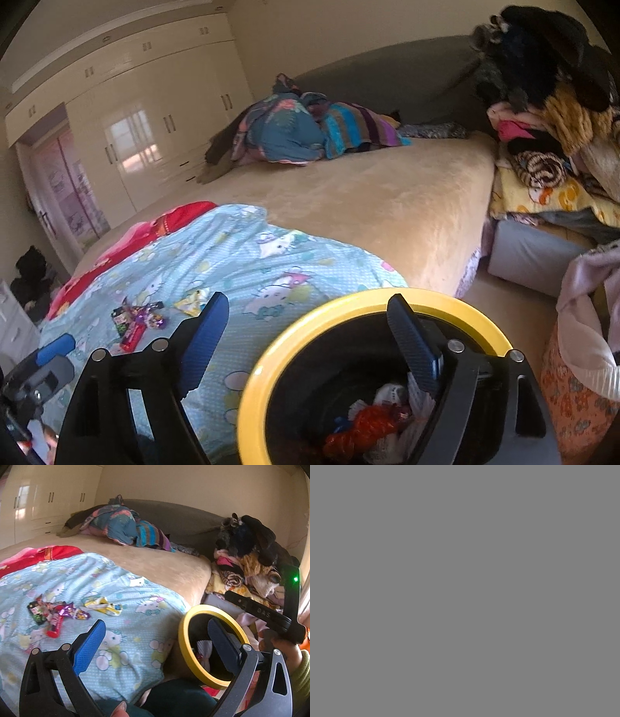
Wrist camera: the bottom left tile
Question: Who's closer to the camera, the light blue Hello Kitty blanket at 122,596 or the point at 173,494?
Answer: the light blue Hello Kitty blanket at 122,596

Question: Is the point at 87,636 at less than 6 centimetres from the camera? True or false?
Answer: false

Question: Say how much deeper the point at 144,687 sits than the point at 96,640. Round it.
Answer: 13 centimetres

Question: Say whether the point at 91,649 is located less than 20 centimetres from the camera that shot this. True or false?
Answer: true

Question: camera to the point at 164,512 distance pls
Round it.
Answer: 153 centimetres

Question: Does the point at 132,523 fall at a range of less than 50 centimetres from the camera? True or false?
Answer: false

